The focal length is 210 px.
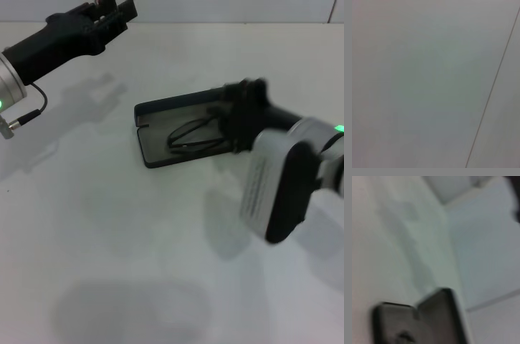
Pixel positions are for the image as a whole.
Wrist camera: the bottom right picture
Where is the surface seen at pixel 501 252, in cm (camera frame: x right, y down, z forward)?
(15.2, -1.7, 49.2)

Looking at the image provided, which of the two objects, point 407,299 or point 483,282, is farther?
point 483,282

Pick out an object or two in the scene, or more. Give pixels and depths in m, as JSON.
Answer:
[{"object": "open case", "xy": [424, 323], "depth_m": 0.248}]

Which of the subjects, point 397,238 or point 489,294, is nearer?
point 397,238

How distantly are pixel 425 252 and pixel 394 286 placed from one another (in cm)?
13.4

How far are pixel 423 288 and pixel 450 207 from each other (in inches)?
16.11

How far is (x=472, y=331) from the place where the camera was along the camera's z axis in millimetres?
437

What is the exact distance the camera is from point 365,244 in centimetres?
23.3

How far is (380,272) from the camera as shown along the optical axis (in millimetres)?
241

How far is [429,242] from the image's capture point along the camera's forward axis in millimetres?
421

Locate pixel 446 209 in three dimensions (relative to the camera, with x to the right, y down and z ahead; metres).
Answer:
(0.033, -0.159, 0.670)

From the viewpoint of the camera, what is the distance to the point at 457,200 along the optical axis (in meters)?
0.67

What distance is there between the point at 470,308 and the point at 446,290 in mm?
265

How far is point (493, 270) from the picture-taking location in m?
0.48

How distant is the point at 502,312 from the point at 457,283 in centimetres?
11.2

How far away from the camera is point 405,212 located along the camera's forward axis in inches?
14.50

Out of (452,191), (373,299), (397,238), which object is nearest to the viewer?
(373,299)

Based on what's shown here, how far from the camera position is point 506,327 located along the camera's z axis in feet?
1.34
